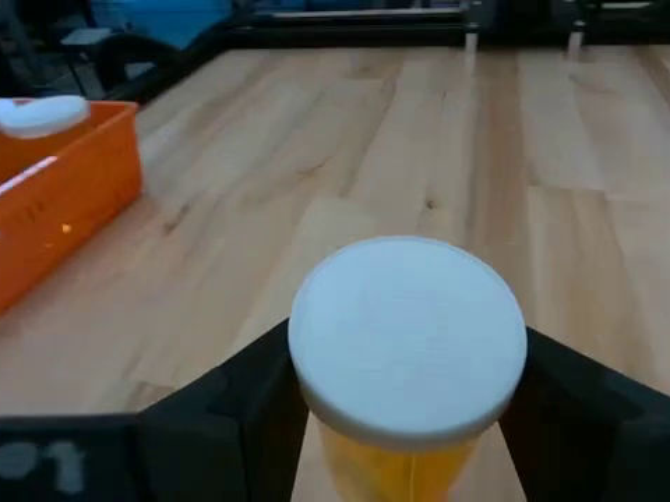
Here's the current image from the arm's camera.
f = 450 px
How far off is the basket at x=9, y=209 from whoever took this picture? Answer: 22.8 centimeters
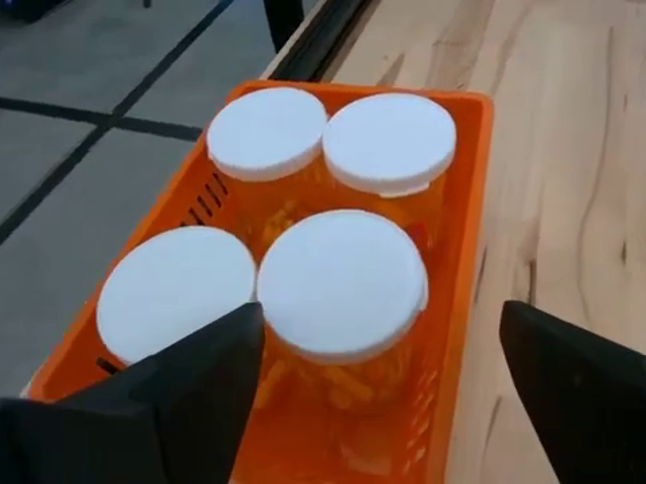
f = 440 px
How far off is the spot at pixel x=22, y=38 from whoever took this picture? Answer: 235.6 centimeters
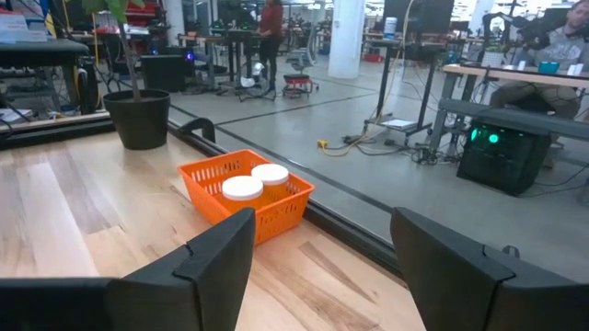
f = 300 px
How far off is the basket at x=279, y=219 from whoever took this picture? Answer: 34.5 centimeters
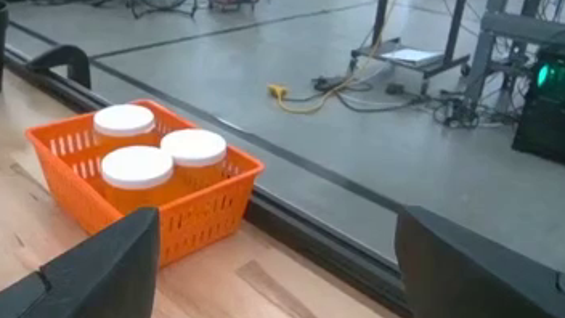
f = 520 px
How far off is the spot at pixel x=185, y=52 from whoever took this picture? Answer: 348.6 centimeters
